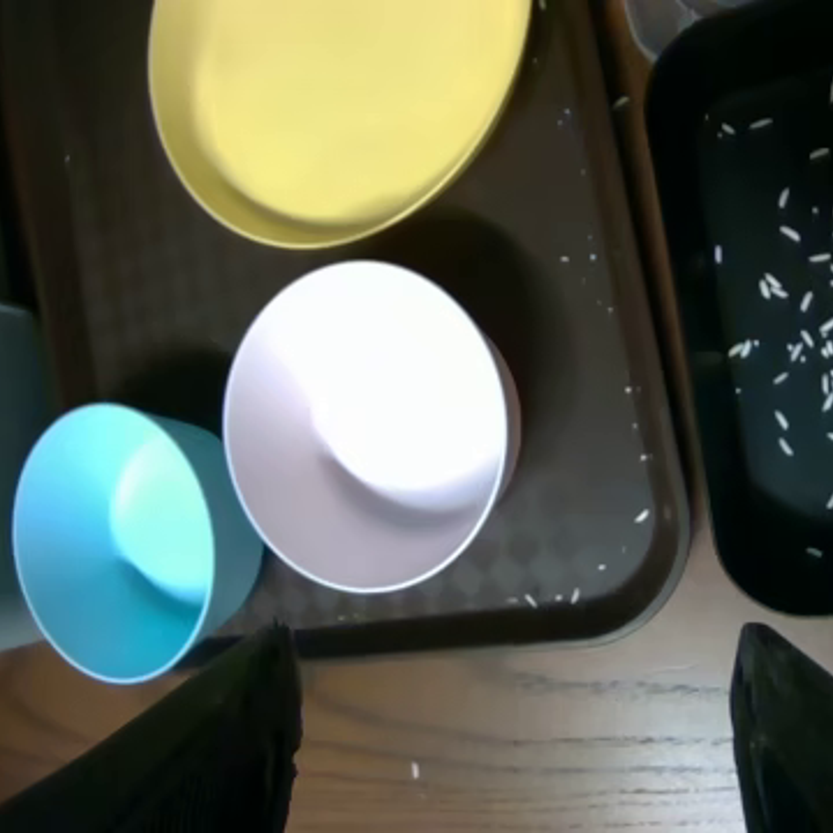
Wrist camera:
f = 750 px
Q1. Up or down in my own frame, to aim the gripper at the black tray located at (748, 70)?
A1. Up

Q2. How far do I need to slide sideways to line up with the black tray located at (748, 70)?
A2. Right by 80 millimeters

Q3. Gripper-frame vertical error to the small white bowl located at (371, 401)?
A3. Down by 55 millimeters

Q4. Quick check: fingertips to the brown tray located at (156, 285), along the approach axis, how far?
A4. 284 millimeters

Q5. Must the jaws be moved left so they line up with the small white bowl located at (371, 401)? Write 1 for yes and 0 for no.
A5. 1

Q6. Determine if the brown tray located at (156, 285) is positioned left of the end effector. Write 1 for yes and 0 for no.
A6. 1

